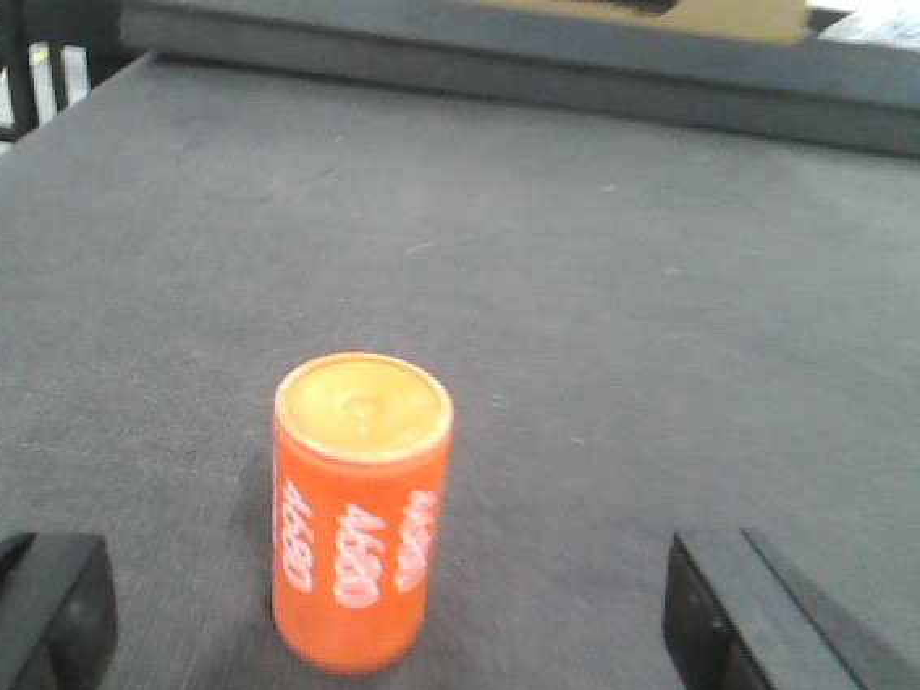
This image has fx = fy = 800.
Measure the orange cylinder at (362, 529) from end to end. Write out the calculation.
True size ~ 8.8 cm
Endpoints: (362, 353), (362, 671)
Apparent size = 671 - 353 = 318 px
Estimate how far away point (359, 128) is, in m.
0.594
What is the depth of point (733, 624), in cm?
9.0
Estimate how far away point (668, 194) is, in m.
0.567
